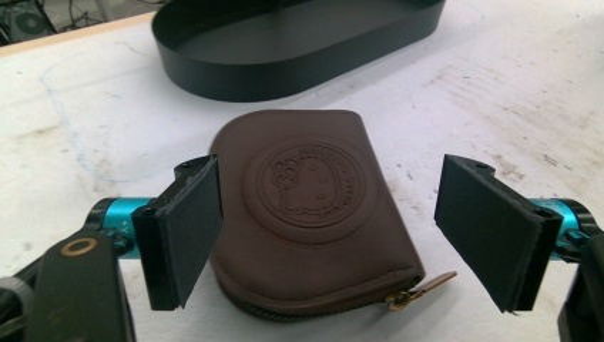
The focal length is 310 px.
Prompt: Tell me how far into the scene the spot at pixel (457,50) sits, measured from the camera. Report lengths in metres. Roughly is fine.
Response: 0.28 metres

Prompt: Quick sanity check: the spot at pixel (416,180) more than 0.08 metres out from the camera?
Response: yes

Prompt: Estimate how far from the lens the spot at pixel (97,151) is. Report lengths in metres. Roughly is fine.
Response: 0.19 metres

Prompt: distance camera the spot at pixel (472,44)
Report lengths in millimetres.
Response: 291 millimetres

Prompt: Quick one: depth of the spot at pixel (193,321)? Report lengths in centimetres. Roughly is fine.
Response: 13 centimetres

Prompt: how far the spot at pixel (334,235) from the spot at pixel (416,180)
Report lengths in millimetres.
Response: 79 millimetres

